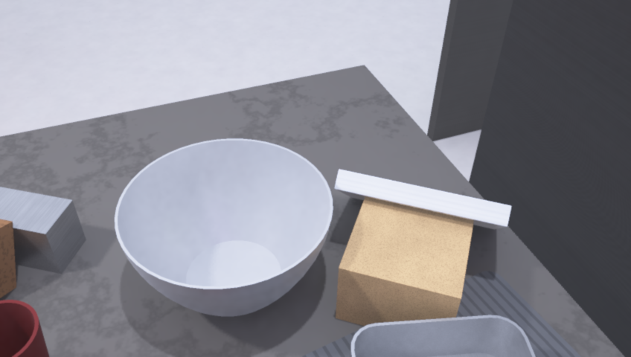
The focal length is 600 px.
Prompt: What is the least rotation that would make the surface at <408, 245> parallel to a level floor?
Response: About 0°.

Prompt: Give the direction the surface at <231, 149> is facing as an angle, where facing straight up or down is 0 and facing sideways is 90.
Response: About 81°.

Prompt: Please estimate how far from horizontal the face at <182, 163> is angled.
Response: About 76°.

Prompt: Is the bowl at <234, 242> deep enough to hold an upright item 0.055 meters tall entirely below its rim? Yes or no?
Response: Yes.

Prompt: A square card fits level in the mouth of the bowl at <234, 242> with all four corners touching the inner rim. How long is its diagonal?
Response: About 0.199 meters.

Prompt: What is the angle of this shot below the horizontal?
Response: About 41°.

